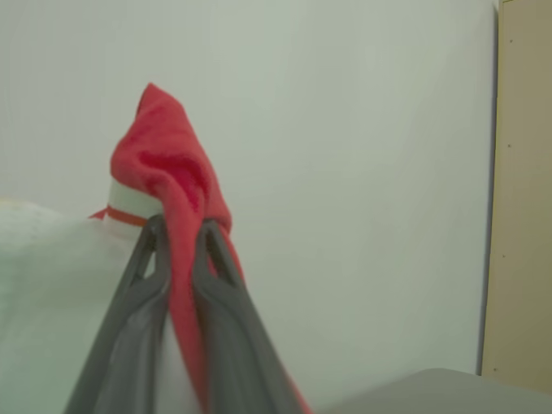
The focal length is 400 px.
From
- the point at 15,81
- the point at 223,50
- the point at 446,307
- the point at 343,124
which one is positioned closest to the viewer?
the point at 15,81

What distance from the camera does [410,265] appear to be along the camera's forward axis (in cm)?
109.0

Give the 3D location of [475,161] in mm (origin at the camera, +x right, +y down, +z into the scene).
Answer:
(574, -137, 1299)

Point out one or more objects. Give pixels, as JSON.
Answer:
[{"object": "clothing", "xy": [24, 344]}]

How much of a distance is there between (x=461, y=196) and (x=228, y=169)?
810 mm

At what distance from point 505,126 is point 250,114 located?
931 mm

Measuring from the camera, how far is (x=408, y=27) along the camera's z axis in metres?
1.039

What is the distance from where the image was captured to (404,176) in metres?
1.053

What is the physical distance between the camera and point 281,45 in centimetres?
75.1

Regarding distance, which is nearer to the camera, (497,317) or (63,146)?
(63,146)

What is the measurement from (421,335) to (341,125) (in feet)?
1.978

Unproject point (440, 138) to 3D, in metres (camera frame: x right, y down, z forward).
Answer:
(0.429, -0.185, 1.161)

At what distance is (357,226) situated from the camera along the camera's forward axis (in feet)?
3.097

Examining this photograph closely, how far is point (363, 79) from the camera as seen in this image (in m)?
0.930

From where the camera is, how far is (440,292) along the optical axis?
118.3cm

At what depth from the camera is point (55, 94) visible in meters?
0.474

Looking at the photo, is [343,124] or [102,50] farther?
[343,124]

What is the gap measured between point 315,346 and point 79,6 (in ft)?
2.511
